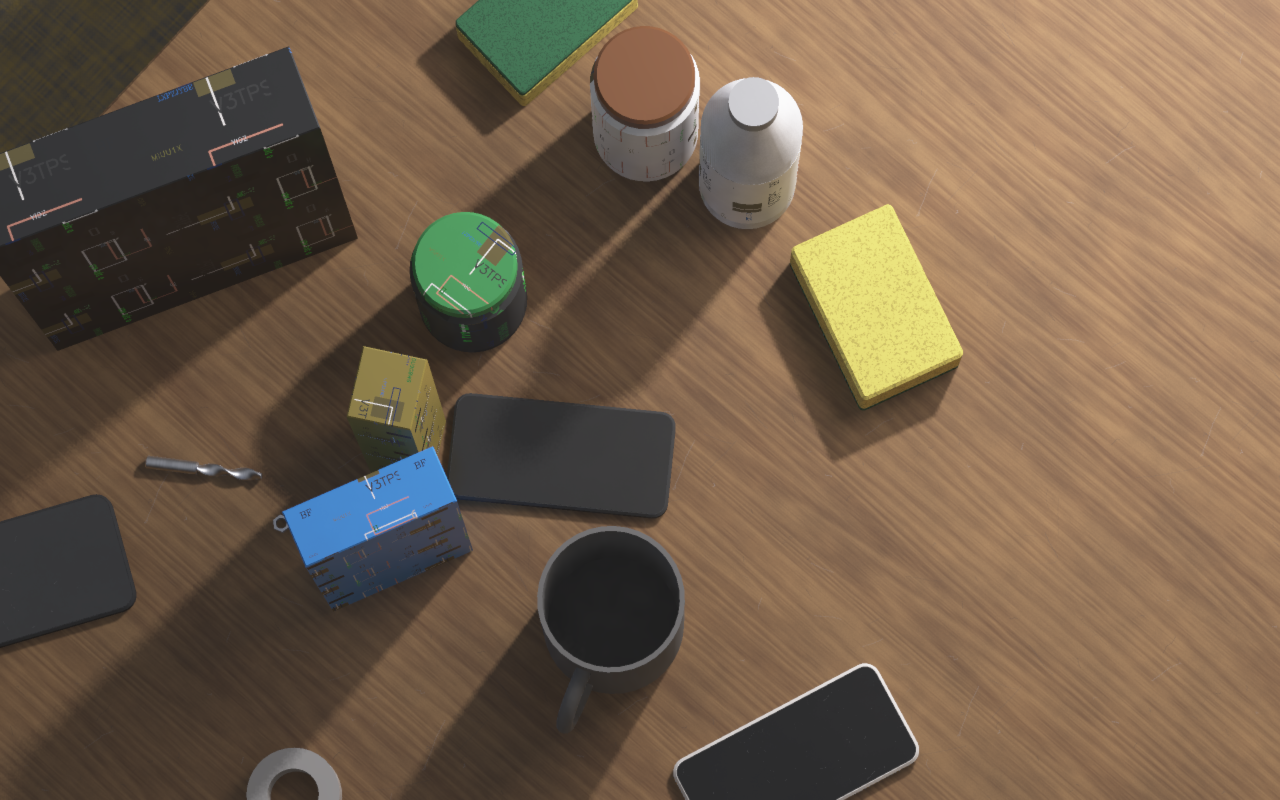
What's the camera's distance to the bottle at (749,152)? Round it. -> About 2.3 metres.
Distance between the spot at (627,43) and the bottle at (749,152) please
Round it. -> Approximately 0.1 metres.
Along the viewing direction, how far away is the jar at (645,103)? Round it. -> It's 2.3 metres away.
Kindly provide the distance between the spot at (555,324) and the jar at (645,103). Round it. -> About 0.2 metres.
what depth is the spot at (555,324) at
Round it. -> 2.5 metres, roughly.
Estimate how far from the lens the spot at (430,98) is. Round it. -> Around 2.5 metres.
